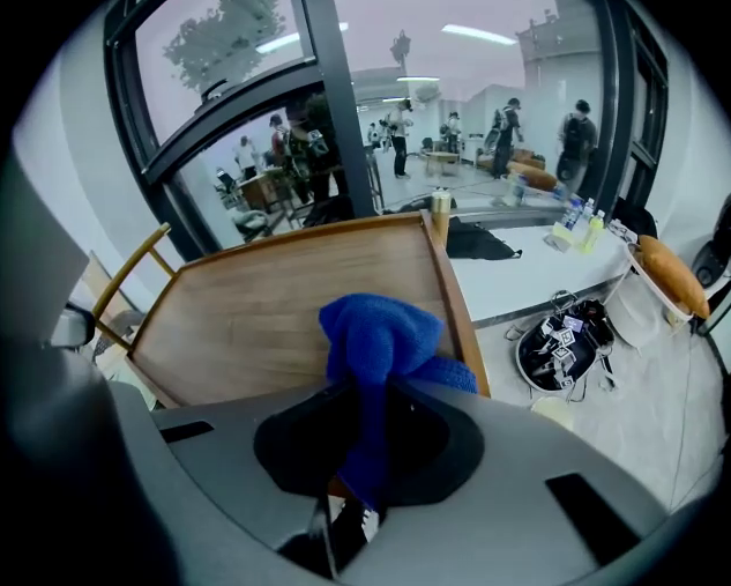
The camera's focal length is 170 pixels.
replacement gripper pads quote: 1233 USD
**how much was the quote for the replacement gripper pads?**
The quote was 1233 USD.

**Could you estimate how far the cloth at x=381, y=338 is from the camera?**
98mm.

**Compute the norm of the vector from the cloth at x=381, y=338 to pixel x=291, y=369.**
95mm.

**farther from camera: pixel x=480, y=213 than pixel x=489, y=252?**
Yes.

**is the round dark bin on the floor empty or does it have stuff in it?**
It's full of small items, including some with black-and-white patterns.

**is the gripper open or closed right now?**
closed on the blue fabric

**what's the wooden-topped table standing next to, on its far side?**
a large window

